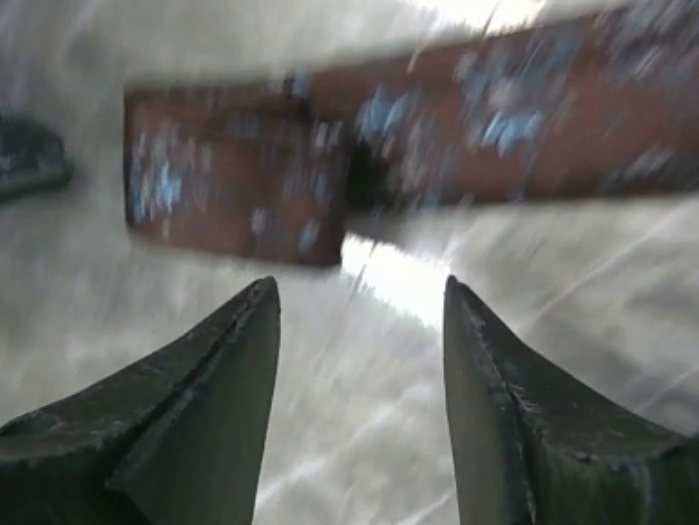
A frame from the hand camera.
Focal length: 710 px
Where along the depth axis is point (66, 198), counting from the camera (cm)? -> 26.6 cm
What's the 3D distance point (638, 212) to point (325, 406) (cm)? -> 11.1 cm
Checking: how far is point (288, 384) from my camera right now (cm)? -> 23.3 cm
Along the viewing direction, how far away is point (153, 62) (cm)? -> 24.4 cm
Which one is more in the foreground, point (638, 212) or point (60, 413)? -> point (60, 413)
depth of point (66, 411)
In cm, please. -> 8.4 cm
